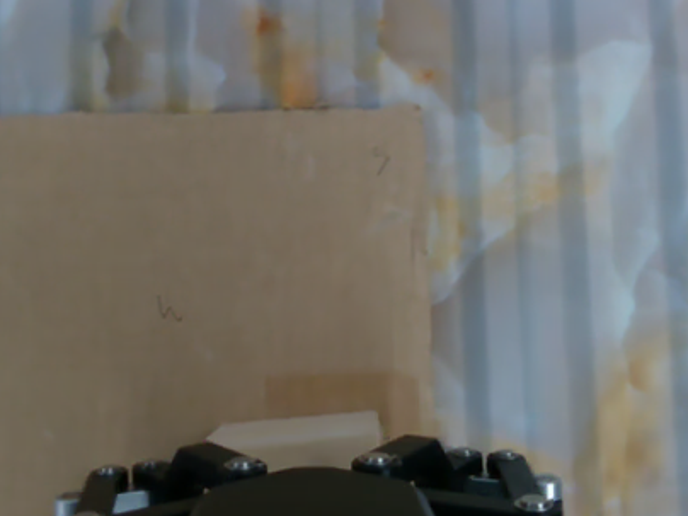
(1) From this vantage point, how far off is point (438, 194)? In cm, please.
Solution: 31.7 cm
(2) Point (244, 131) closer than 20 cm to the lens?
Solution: nope
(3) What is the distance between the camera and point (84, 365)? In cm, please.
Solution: 30.5 cm
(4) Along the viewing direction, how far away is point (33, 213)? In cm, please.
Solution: 31.2 cm
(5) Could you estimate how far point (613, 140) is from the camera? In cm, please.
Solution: 31.9 cm
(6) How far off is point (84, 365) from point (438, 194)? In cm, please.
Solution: 15.9 cm
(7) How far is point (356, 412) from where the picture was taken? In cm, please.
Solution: 30.4 cm
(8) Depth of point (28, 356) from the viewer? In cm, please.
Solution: 30.6 cm
